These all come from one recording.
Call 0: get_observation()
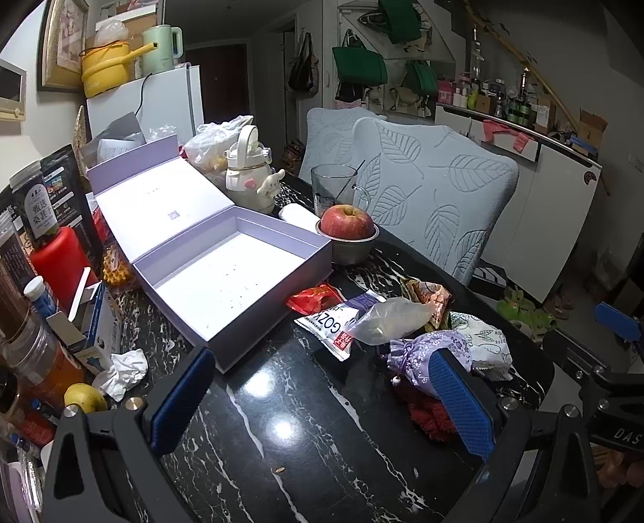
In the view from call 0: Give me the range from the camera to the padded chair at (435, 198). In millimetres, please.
523
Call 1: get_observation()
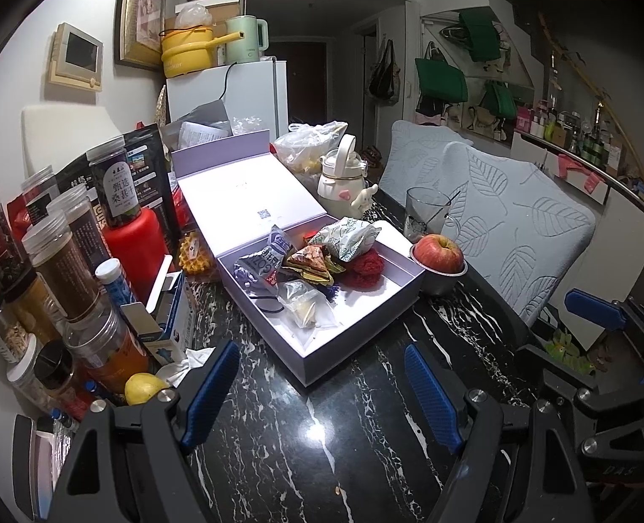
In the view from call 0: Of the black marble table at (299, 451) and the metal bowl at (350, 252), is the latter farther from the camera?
yes
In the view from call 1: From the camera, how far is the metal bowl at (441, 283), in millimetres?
351
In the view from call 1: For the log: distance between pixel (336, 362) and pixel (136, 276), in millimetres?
291
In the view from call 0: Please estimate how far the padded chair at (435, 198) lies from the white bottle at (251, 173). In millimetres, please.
389
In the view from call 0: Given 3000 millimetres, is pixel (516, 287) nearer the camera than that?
yes
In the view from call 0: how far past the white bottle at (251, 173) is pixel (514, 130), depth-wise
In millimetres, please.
511
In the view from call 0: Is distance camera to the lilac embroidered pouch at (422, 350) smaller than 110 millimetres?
no
